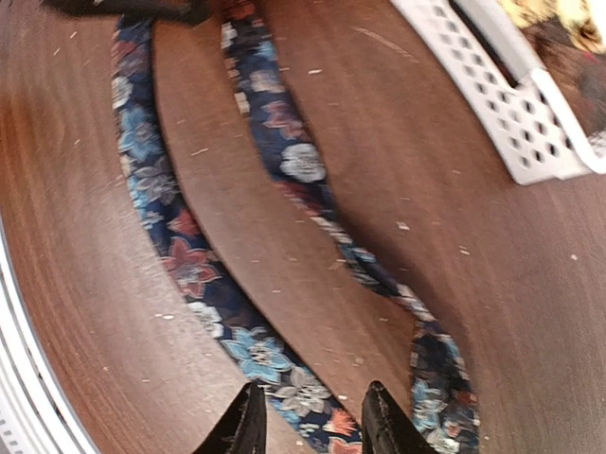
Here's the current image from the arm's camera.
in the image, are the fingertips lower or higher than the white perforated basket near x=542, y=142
lower
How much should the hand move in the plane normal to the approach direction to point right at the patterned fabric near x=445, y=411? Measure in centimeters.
9.2 centimeters to the right / 10.3 centimeters down
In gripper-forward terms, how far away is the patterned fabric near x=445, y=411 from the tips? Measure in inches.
2.0 inches
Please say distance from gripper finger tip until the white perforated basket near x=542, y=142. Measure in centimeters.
18.7 centimeters
